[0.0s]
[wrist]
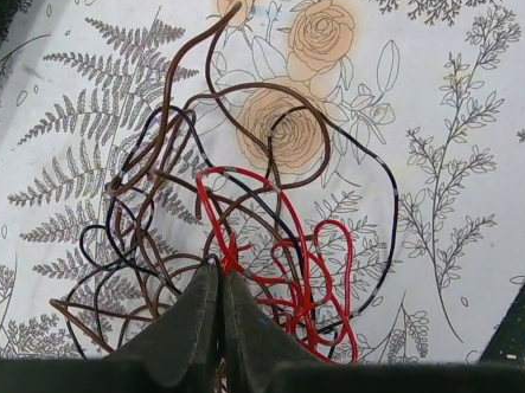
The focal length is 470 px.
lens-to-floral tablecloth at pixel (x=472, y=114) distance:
189 mm
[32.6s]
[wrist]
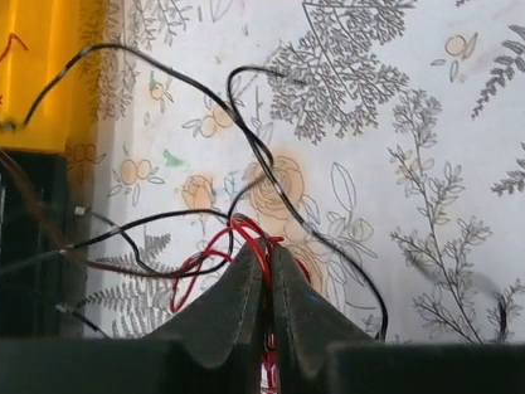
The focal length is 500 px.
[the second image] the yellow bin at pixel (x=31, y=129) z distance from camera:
227 mm
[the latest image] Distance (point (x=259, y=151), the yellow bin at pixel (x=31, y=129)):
106 mm
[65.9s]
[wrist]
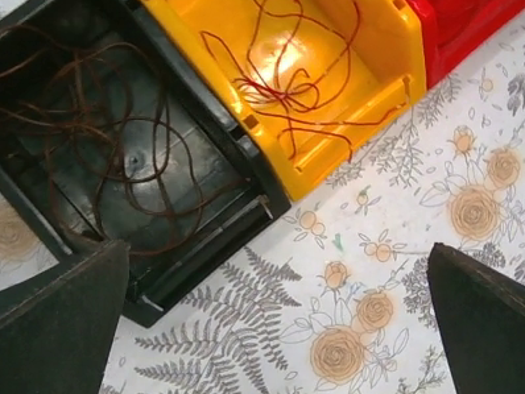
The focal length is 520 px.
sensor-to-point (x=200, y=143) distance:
356 mm
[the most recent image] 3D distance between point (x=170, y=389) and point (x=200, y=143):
169 mm
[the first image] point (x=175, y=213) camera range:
210 mm
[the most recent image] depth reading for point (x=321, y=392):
366 mm
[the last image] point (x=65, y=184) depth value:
344 mm
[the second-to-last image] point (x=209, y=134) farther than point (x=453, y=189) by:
50 mm
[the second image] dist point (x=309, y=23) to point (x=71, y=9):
116 mm
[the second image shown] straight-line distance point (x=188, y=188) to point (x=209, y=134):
27 mm
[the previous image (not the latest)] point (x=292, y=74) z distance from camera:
212 mm
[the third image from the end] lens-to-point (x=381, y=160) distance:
195 mm
